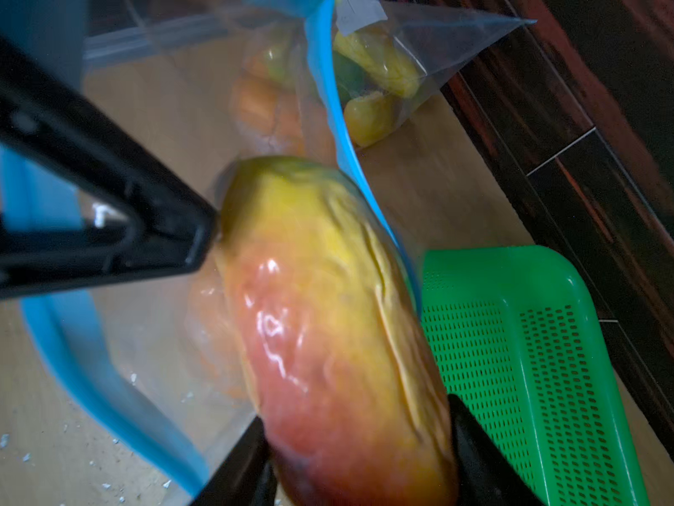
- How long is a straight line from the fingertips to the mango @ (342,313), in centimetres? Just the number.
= 4.7
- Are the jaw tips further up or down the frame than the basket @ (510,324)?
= down
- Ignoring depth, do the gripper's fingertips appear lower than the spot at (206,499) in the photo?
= no
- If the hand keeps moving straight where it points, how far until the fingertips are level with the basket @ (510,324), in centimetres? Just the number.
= 24.5
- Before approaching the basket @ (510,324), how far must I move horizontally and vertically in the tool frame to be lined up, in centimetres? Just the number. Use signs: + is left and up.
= [-21.2, -16.9]
